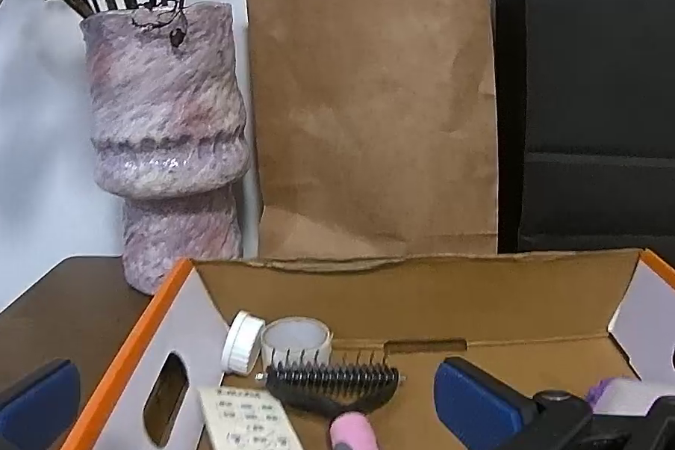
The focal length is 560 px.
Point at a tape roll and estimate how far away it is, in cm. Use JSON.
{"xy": [297, 336], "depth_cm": 35.5}
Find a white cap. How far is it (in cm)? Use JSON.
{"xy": [242, 339], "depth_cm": 33.8}
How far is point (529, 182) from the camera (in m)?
0.378
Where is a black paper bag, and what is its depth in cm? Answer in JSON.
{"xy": [642, 86], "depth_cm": 33.8}
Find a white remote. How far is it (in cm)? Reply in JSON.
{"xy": [261, 447], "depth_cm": 26.0}
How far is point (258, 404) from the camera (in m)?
0.293
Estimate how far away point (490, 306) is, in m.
0.355
